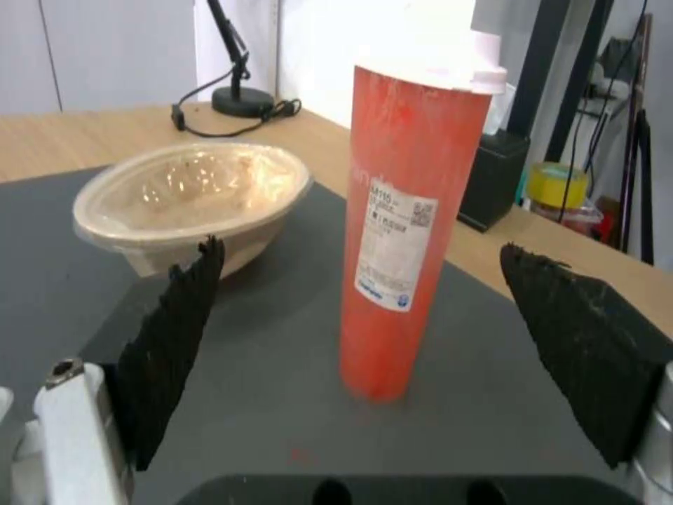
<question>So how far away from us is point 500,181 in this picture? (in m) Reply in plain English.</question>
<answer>Seen from the camera, point 500,181 lies at a depth of 0.491 m.</answer>
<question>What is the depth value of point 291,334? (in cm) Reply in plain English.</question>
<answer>From the viewpoint of this photo, point 291,334 is 30.9 cm away.</answer>
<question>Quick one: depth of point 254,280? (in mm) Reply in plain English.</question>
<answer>Point 254,280 appears at a camera distance of 355 mm.</answer>
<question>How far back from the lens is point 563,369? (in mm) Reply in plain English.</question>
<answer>The depth of point 563,369 is 96 mm.</answer>
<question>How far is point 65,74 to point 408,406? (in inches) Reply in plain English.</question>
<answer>The direct distance between point 65,74 and point 408,406 works out to 45.7 in.</answer>
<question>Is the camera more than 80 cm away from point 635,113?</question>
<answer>yes</answer>
